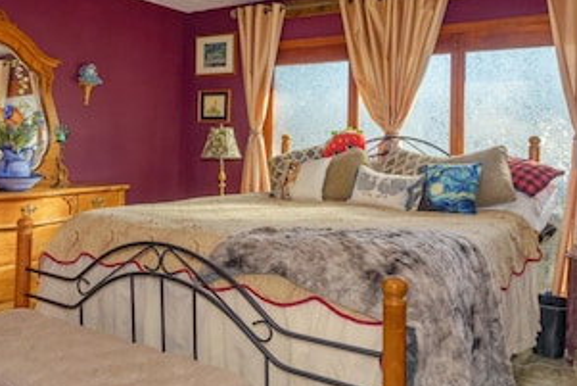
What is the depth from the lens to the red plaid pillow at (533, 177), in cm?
359.4
